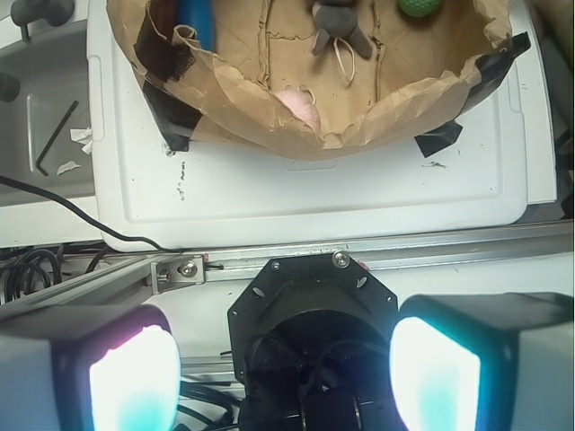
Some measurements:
Q: Report the point-to-point distance between pixel (242, 214) and the metal rail seen at (359, 257).
A: 11.9 centimetres.
Q: Is the metal rail seen at (359, 257) less than 17 centimetres out from the lens? (yes/no)
A: No.
Q: Which has the larger distance to the camera, pixel (225, 224) or pixel (28, 170)?
A: Pixel (28, 170).
Q: Distance between pixel (64, 145) and pixel (178, 266) please
A: 22.7 centimetres.
Q: In terms of depth, which comes first from the camera: pixel (380, 23) or pixel (64, 145)?
A: Pixel (380, 23).
Q: Along the viewing direction, how far away is pixel (178, 266)?
A: 26.5 centimetres.
Q: Report the depth value at pixel (499, 96).
A: 26.8 centimetres.
